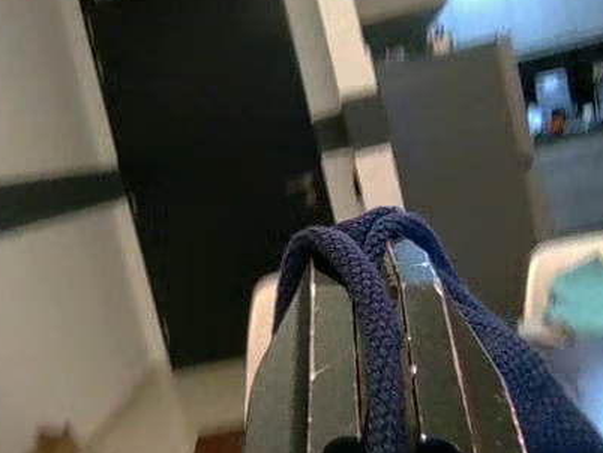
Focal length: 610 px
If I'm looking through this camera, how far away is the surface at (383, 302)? That's 8.4 centimeters.
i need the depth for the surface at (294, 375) Approximately 7.8 centimeters.
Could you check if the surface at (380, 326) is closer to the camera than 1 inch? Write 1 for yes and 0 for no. 0
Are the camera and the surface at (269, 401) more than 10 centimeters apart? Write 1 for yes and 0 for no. 0
